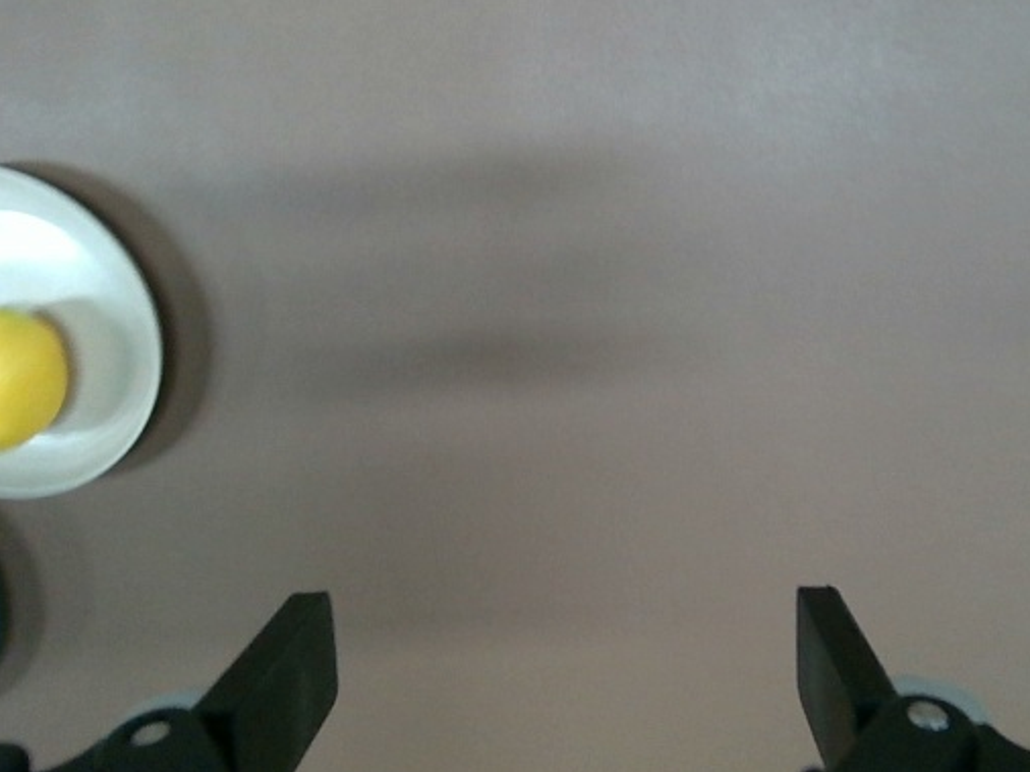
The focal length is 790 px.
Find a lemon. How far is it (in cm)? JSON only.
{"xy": [15, 355], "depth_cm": 42.3}
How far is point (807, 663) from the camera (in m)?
0.142
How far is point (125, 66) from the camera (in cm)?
43.3
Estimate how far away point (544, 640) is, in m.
0.509
